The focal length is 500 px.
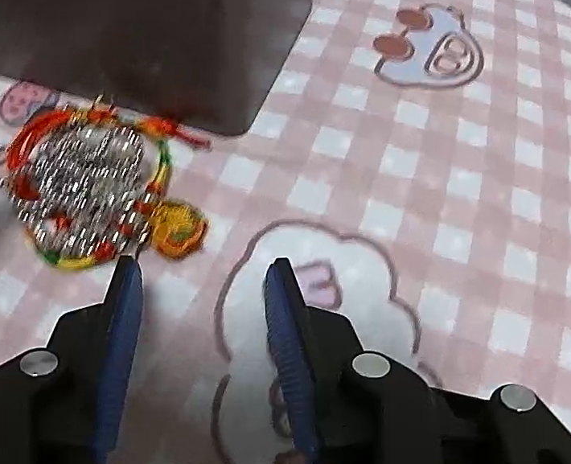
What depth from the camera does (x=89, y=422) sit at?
68 mm

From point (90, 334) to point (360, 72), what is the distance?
0.15 m

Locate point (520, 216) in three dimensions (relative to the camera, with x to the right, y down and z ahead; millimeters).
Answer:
(80, -2, 156)

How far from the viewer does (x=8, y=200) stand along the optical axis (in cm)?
15.4

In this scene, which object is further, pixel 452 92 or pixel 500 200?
pixel 452 92

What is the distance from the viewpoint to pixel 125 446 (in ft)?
0.38

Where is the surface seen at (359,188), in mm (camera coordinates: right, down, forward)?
(24, -14, 161)

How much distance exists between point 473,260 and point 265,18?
0.338 feet

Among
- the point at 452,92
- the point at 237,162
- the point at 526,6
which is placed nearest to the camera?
the point at 237,162

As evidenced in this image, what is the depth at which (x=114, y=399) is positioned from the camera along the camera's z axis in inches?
3.21

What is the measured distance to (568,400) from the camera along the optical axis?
124 mm

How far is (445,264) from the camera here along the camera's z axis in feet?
0.48

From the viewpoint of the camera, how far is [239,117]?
16.5cm

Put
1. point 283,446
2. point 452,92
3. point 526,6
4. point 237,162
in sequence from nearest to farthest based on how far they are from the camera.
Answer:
point 283,446
point 237,162
point 452,92
point 526,6

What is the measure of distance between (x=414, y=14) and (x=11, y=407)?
8.72 inches

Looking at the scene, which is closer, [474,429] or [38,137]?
[474,429]

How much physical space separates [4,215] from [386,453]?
14.4cm

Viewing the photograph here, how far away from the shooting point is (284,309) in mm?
106

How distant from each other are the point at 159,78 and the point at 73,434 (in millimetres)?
123

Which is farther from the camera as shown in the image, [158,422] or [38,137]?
[38,137]

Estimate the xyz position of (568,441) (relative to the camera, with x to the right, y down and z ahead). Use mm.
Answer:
(46, 35, 66)

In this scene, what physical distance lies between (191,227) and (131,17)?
0.07 m

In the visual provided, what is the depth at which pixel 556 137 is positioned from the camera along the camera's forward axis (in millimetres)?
175
